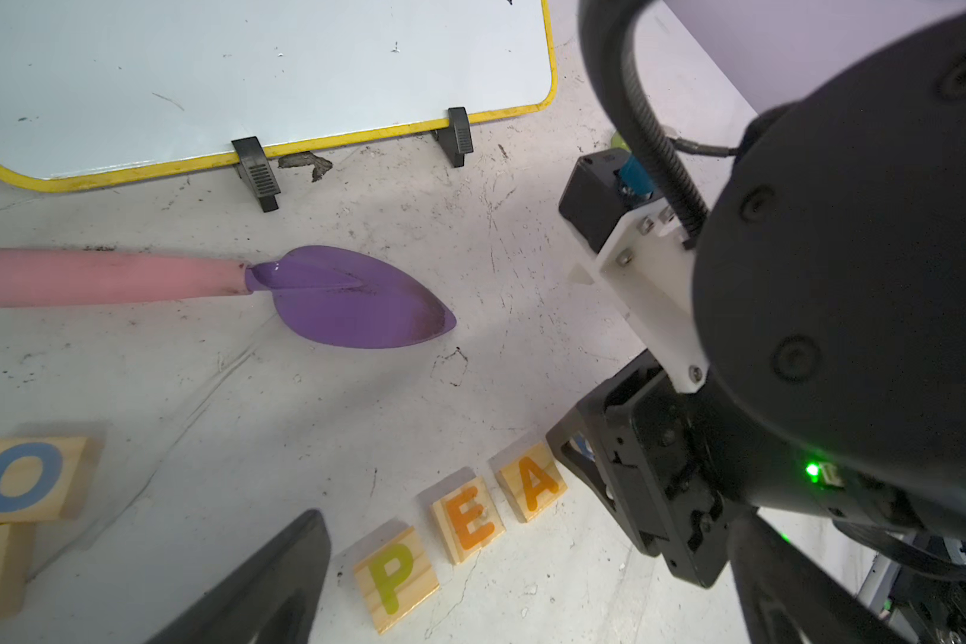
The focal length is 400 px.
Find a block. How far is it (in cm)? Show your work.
Position in the image: (395, 575)
Edge pixels: (375, 552), (414, 606)
Size in the image = √((414 - 375)² + (606 - 552)²) = 67 px
Actual size ≈ 2.9 cm
Distance from the camera = focal length × actual size / size in the image = 400 × 2.9 / 67 = 17.3 cm
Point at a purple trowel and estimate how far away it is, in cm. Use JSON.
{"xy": [348, 301], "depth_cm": 21.8}
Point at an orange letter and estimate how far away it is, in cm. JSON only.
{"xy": [529, 469], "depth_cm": 23.1}
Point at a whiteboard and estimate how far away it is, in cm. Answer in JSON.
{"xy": [138, 61], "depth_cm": 20.5}
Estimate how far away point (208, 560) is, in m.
0.175
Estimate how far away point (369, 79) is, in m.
0.266
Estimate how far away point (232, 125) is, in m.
0.230
